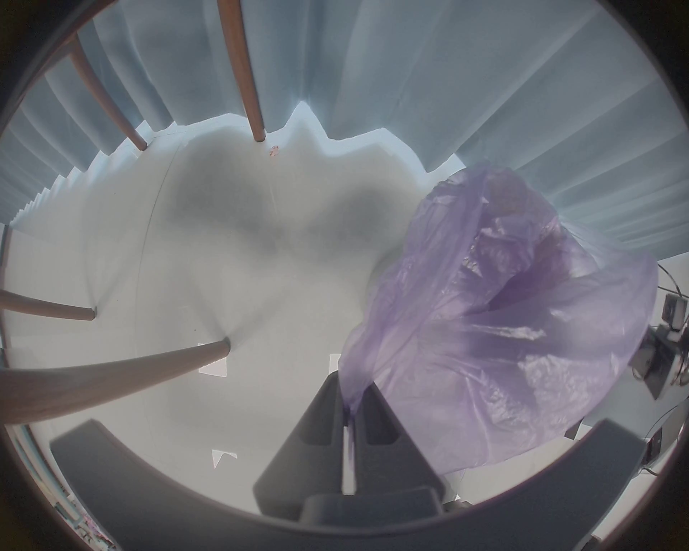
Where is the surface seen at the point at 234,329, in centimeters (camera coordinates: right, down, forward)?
(-18.1, 8.8, 27.0)

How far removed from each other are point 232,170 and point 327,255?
0.27 m

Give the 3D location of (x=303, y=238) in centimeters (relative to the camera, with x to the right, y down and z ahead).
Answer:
(-7.3, -6.6, 31.9)

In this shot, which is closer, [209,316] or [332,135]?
[209,316]

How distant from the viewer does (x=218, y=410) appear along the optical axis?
24.0 cm

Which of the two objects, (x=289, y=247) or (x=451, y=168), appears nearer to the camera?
(x=289, y=247)

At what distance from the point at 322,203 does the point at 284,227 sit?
85 mm

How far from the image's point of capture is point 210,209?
28.9 centimetres

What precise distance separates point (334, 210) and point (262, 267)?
0.17 metres

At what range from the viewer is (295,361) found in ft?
0.93

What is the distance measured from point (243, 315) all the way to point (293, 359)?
0.11 metres

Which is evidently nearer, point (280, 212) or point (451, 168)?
point (280, 212)

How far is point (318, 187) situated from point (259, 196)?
11.3 cm

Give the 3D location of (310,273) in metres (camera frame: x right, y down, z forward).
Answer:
(-0.059, -0.004, 0.314)

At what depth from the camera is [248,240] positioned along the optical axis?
0.30 meters

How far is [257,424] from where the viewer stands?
0.821ft

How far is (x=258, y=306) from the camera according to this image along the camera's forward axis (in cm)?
28.6

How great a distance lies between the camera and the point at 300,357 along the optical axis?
0.940ft

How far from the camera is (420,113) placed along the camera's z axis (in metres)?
0.26

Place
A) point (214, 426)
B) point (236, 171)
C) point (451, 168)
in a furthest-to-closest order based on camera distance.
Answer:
point (451, 168) > point (236, 171) > point (214, 426)

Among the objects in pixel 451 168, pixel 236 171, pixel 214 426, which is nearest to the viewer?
pixel 214 426

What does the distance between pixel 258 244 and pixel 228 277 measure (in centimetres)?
7.6

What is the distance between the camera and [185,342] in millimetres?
248
